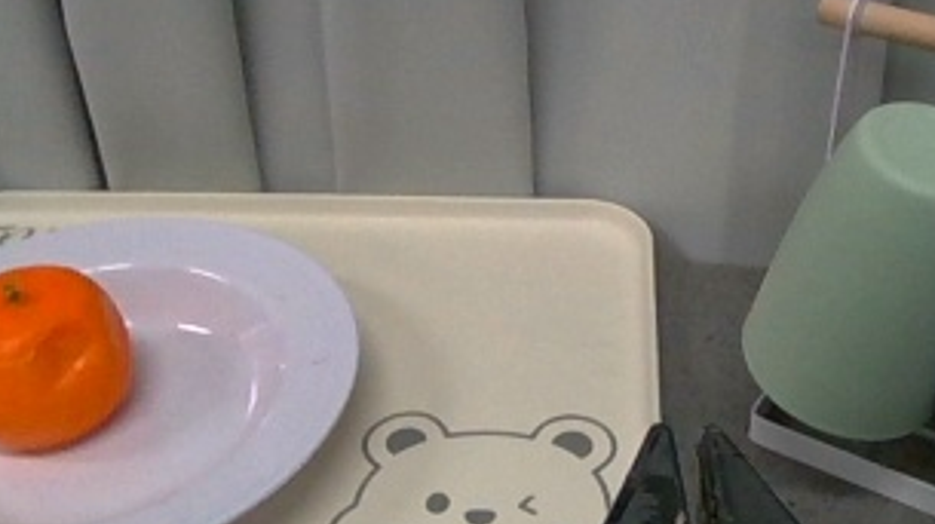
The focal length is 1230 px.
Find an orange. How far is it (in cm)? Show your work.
Pixel: (32, 353)
Edge pixels: (32, 268), (32, 451)
Size in the image = 451 - 268 = 183 px
Actual size ~ 7.5 cm
Depth = focal length * actual size / size in the image = 1230 * 7.5 / 183 = 50.4 cm
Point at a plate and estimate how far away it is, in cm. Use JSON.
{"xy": [240, 323], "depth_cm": 55.8}
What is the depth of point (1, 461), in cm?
49.9
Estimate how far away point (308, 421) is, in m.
0.479
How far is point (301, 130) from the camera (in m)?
0.647
